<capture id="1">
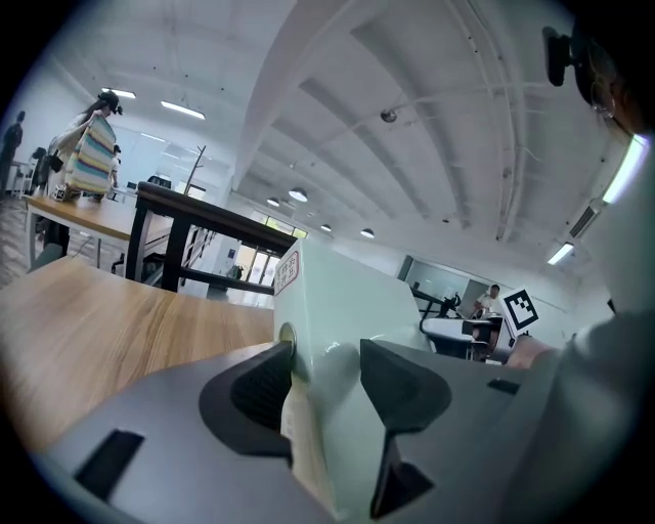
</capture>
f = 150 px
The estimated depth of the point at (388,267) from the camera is 647 cm.
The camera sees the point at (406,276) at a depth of 652 cm.
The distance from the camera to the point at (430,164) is 279 cm.
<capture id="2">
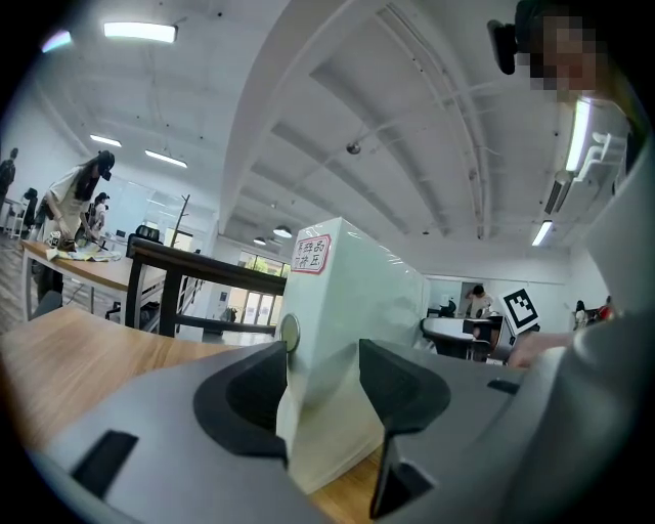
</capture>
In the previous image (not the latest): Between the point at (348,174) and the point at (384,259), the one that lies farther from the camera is the point at (384,259).
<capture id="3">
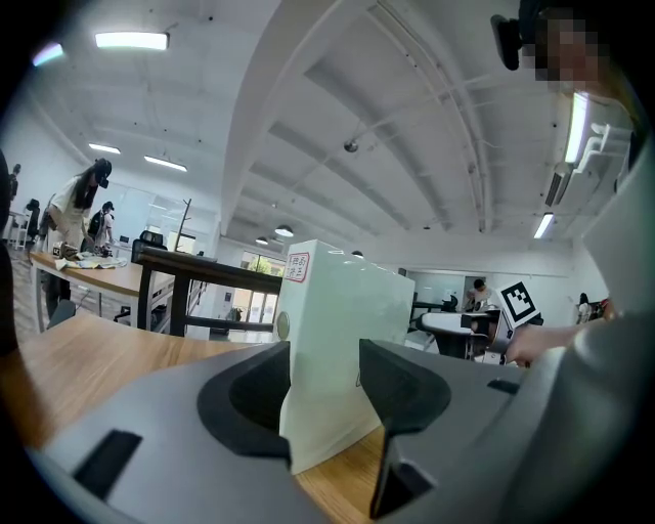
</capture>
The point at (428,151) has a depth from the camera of 225 cm.
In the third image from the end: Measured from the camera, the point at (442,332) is 18 cm away.
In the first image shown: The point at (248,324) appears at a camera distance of 40 cm.
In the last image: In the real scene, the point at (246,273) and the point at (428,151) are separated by 355 cm, point to point.
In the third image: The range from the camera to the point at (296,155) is 319 cm.
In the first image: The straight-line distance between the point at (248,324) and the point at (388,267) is 674 cm.
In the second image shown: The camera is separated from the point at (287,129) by 254 cm.
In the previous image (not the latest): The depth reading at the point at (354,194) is 430 cm.
